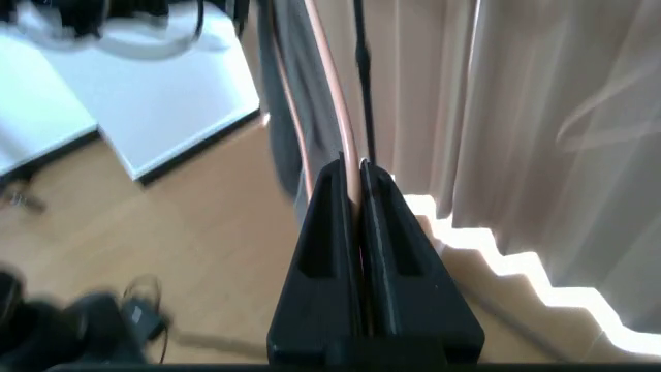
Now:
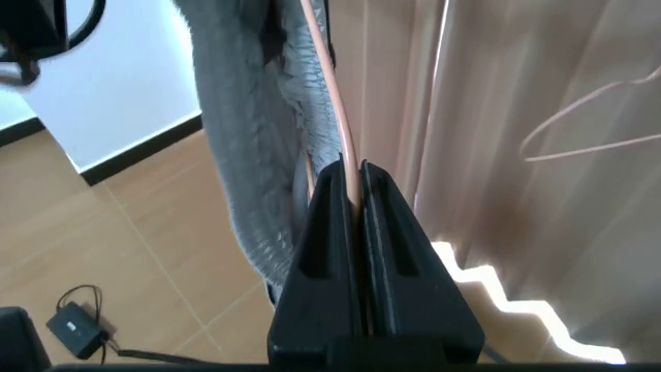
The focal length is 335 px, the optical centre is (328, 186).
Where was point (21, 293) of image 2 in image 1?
[93, 284]
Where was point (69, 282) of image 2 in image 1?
[131, 274]
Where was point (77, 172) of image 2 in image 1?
[133, 174]
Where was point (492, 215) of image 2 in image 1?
[534, 202]
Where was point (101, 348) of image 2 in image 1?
[164, 331]
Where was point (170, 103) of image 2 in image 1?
[212, 106]
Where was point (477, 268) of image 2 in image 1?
[520, 253]
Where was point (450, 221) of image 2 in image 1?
[491, 210]
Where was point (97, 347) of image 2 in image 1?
[161, 330]
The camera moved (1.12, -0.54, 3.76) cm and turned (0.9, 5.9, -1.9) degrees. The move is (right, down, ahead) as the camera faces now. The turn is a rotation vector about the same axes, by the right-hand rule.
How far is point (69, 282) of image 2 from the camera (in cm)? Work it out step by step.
Same point in image 1: (131, 274)
Lens distortion: small
Corrected for the turn = (131, 274) rotated by (-0.9, -5.9, 1.9) degrees = (77, 278)
Parallax in x = 77 - 69 = 8 px, too small to triangulate
Depth by eye ~ 127.2 cm
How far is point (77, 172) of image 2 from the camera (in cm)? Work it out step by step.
Same point in image 1: (133, 174)
Lens distortion: small
Corrected for the turn = (133, 174) rotated by (-0.9, -5.9, 1.9) degrees = (84, 171)
Parallax in x = 84 - 77 = 7 px, too small to triangulate
Depth by eye ~ 164.3 cm
